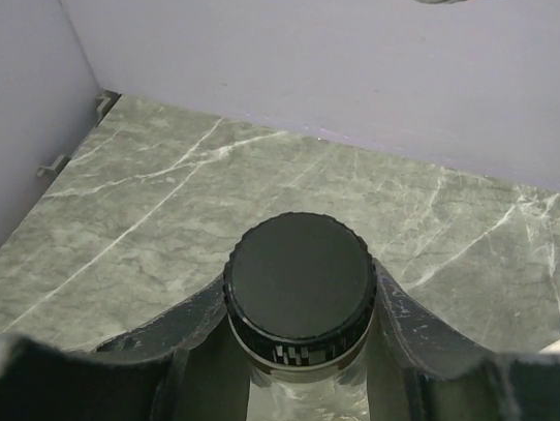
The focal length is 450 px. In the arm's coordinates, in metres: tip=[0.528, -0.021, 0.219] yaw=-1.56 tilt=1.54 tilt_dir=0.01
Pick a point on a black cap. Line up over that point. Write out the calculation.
Black cap: pixel (300, 267)
Going straight down, the gripper lands at: (311, 412)
Error right in the image ≈ -0.003 m
Error up in the image ≈ -0.022 m (measured in the arm's xy plane; from this camera angle, the point appears above the landing spot)
Image right, in the arm's axes = (cos(yaw), sin(yaw)) = (cos(-1.56), sin(-1.56)) = (0.011, -1.000)
Image up, in the arm's axes = (-sin(yaw), cos(yaw)) = (1.000, 0.011)
Move = error right × image right + error up × image up = -0.003 × (0.011, -1.000) + (-0.022) × (1.000, 0.011) = (-0.022, 0.003) m
New position = tip + move = (0.528, -0.021) + (-0.022, 0.003) = (0.506, -0.018) m
Distance to move = √((-0.022)² + 0.003²) = 0.022 m
Lined up already (within 0.02 m)? 0.022 ≥ 0.02, so no
